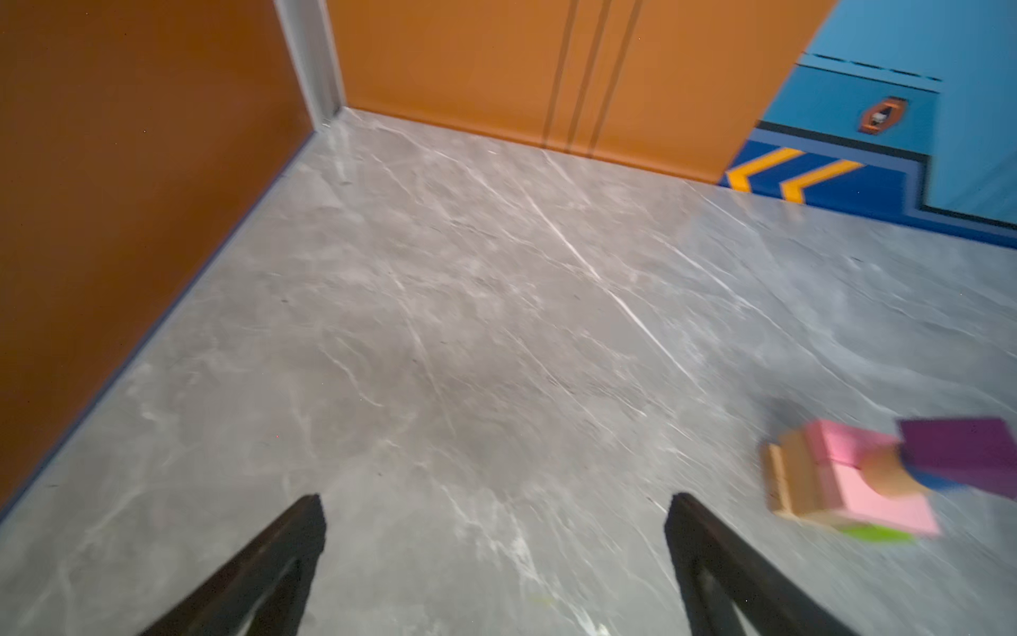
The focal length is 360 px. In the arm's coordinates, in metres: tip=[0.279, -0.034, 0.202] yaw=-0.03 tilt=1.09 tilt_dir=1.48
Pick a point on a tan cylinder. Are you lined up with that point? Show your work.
Tan cylinder: pixel (883, 476)
Where the gripper would land, going straight down: (459, 562)
Error right in the image ≈ 0.271 m
Error up in the image ≈ 0.039 m
Image right, in the arm's axes = (cos(yaw), sin(yaw)) = (cos(-0.03), sin(-0.03)) = (1.000, -0.030)
Image up, in the arm's axes = (-sin(yaw), cos(yaw)) = (0.030, 1.000)
Move = error right * image right + error up * image up = 0.271 * (1.000, -0.030) + 0.039 * (0.030, 1.000) = (0.272, 0.031) m
New position = tip + move = (0.279, -0.034) + (0.272, 0.031) = (0.551, -0.003) m
Distance to move = sqrt(0.272^2 + 0.031^2) = 0.274 m
Lined up (within 0.02 m)? 0.274 >= 0.02, so no
